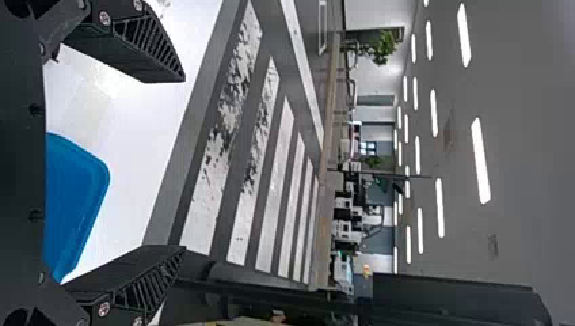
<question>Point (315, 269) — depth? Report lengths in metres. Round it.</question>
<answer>6.8 m or so.</answer>
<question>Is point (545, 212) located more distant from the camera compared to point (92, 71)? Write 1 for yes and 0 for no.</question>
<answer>1</answer>
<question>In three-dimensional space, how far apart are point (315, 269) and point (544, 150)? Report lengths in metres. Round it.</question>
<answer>5.2 m or so.</answer>
